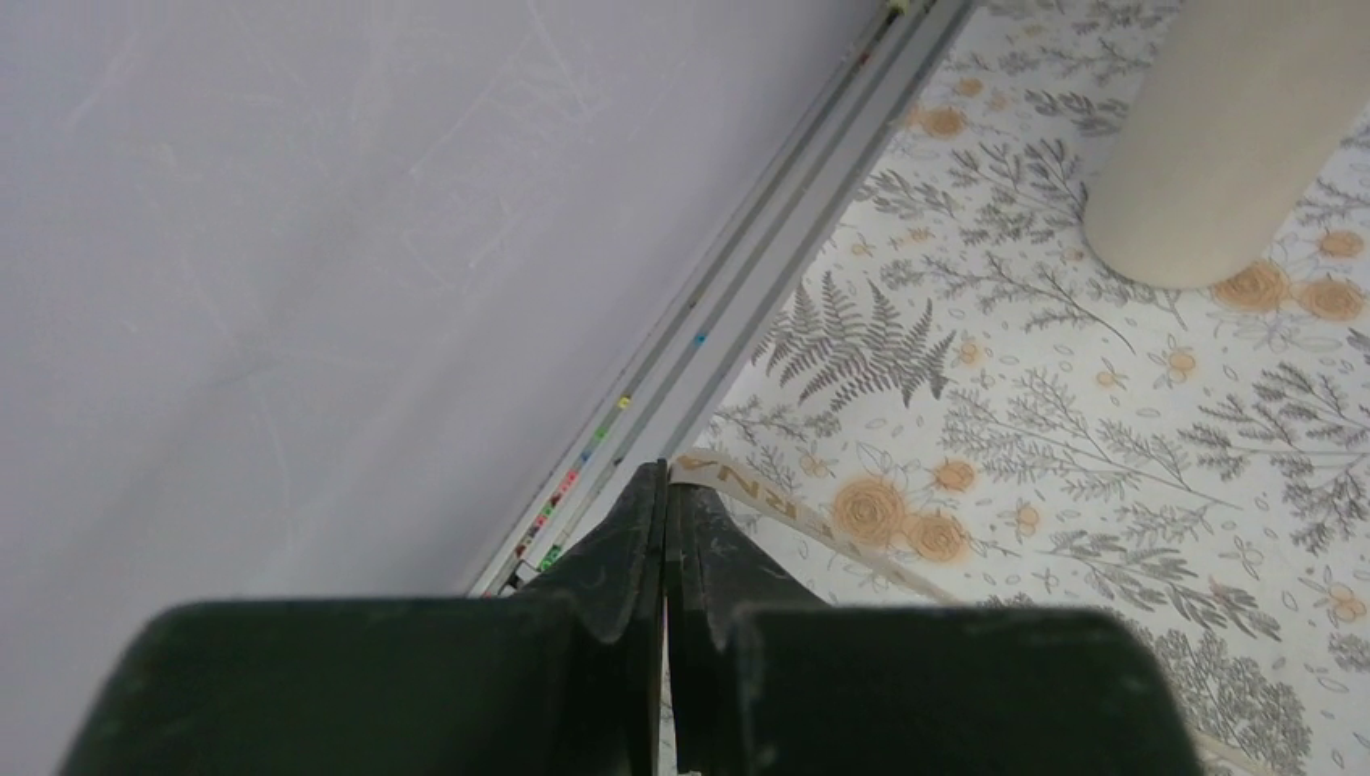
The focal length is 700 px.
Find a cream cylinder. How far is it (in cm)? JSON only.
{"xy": [1252, 96], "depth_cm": 29.8}
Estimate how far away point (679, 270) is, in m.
0.553
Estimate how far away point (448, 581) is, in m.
0.492
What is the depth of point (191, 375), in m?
0.279
